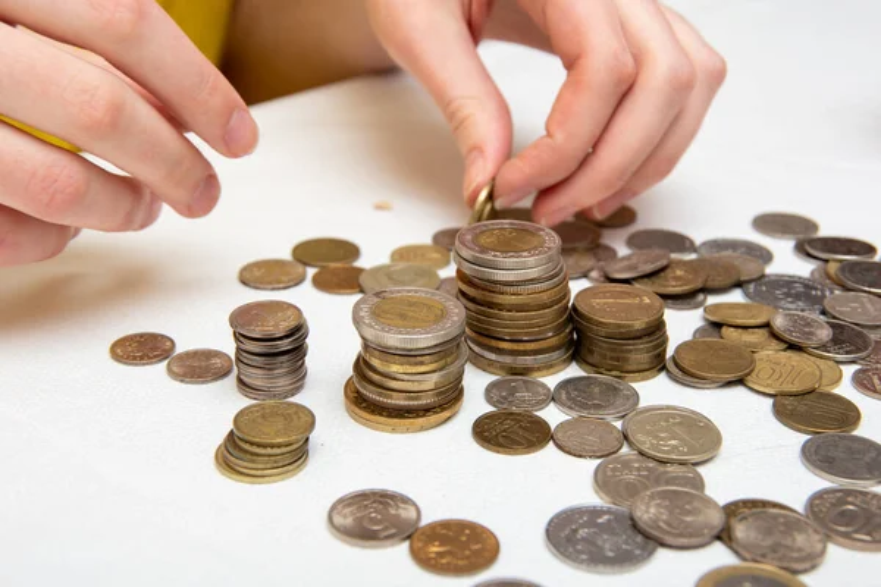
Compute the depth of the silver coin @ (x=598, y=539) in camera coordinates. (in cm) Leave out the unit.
32.7

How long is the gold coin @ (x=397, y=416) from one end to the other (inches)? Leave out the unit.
1.0

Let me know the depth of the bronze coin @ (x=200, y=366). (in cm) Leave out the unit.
38.8

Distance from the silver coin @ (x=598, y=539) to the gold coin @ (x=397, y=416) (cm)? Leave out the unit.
6.3

